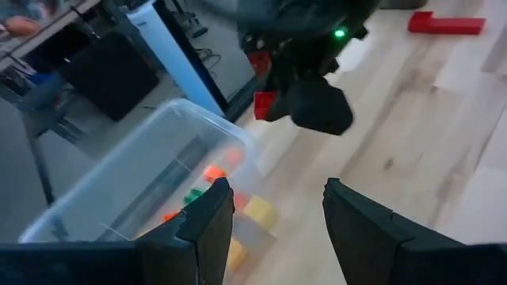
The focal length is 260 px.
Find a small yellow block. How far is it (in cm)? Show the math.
Position in the image: (259, 210)
Edge pixels: (255, 220), (269, 203)
Size in pixels = √((269 − 255)² + (220 − 203)²) = 22 px
True size ≈ 2.9 cm
Depth = focal length × true size / size in pixels = 260 × 2.9 / 22 = 34.3 cm
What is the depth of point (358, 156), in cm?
36.3
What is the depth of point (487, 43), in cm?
39.3
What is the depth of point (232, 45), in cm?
248.8
